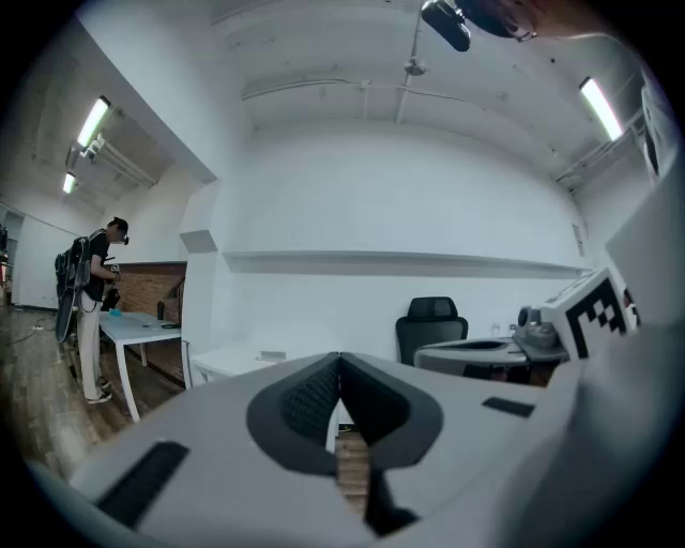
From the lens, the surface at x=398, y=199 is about 47.9 in away.
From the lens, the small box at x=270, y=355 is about 32.4 in away.
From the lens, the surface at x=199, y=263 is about 44.9 in away.
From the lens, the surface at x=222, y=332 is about 45.0 in away.
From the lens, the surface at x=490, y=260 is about 45.5 in away.
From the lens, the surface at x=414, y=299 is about 45.2 in away.
